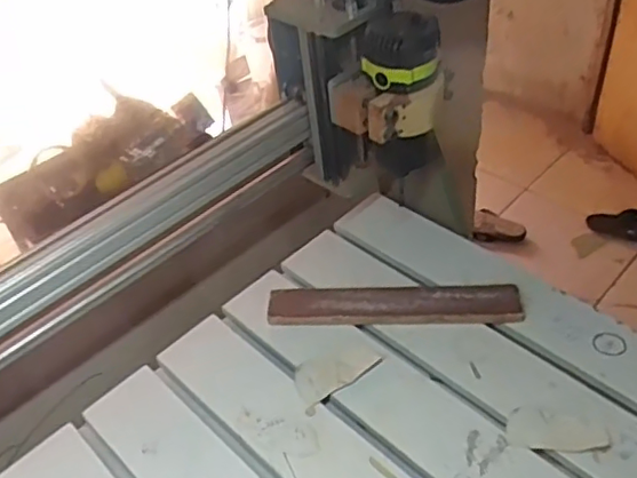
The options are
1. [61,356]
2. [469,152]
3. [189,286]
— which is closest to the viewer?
[61,356]

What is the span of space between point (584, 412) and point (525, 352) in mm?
91

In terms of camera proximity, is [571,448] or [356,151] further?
[356,151]

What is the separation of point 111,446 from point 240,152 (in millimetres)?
354

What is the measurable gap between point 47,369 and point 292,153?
1.490 ft

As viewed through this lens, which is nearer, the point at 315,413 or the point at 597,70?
the point at 315,413

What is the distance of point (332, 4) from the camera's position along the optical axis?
69.9 centimetres

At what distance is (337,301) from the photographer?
0.80 metres

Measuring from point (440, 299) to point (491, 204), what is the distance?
1294 millimetres

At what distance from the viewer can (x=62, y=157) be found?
3.335ft

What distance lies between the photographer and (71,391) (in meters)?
0.93

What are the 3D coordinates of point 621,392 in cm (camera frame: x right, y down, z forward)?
(32.3, 16.4, 70.5)

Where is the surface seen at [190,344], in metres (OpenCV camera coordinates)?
(-0.155, 0.128, 0.798)

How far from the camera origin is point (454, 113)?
1505 mm

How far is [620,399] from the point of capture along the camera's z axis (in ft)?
2.29

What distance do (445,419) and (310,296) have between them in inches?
8.62

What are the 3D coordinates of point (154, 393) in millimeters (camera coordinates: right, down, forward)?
(-188, 178, 758)

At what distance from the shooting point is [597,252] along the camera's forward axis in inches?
73.29

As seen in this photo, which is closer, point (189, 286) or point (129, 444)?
point (129, 444)

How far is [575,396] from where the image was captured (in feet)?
2.30

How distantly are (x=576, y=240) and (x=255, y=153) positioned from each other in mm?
1373

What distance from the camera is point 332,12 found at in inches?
26.95

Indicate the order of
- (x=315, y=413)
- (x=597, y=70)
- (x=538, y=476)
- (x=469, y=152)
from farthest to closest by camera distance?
(x=597, y=70)
(x=469, y=152)
(x=315, y=413)
(x=538, y=476)
